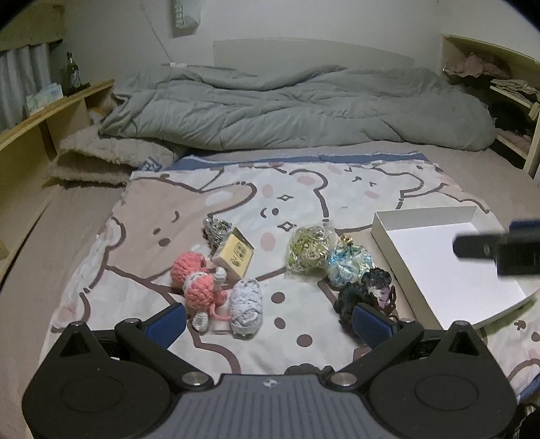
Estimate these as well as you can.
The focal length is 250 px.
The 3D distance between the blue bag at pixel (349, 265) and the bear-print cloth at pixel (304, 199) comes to 8.8 inches.
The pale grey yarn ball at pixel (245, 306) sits 12.8 inches from the camera.
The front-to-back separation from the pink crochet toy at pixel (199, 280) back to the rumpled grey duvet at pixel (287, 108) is 20.1 inches.
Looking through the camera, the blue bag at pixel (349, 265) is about 15.1 inches away.
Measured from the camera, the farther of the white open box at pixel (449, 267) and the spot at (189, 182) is the spot at (189, 182).
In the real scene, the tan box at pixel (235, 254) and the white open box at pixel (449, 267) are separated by 15.7 inches, point to point.
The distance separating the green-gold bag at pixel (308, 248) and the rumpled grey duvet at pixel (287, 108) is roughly 26.9 inches.
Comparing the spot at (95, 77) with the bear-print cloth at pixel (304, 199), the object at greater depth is the spot at (95, 77).
